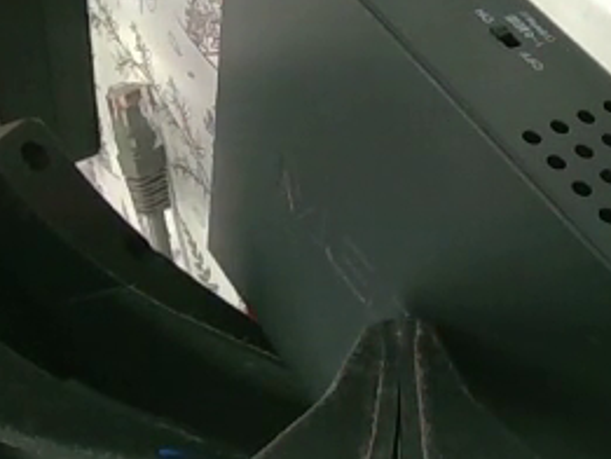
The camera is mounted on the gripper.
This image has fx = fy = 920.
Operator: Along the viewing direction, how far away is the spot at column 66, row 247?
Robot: About 20.7 cm.
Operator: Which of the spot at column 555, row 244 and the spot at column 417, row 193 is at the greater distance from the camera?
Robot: The spot at column 417, row 193.
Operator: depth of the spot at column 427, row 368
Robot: About 11.8 cm.
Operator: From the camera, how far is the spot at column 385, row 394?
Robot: About 10.9 cm.
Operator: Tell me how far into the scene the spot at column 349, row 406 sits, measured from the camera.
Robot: About 10.5 cm.
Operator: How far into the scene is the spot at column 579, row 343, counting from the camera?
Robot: About 11.3 cm.
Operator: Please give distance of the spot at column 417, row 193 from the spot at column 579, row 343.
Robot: About 3.5 cm.
